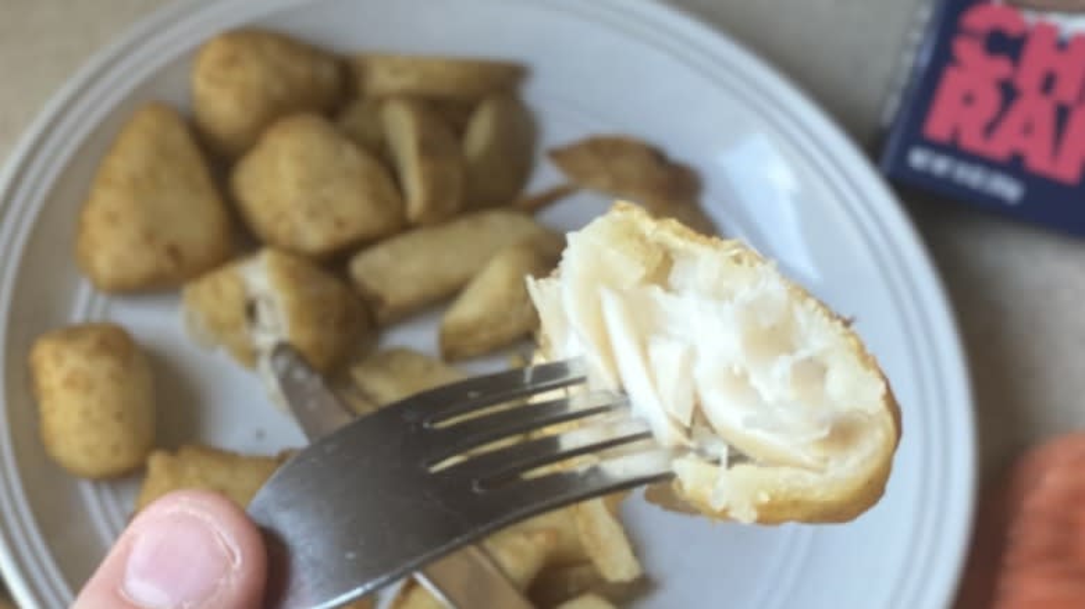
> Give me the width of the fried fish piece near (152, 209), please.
3.6 centimetres
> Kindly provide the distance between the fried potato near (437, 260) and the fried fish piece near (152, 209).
7.2 centimetres
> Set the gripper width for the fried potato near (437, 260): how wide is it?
1.8 centimetres
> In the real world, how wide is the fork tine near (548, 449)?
0.4 centimetres
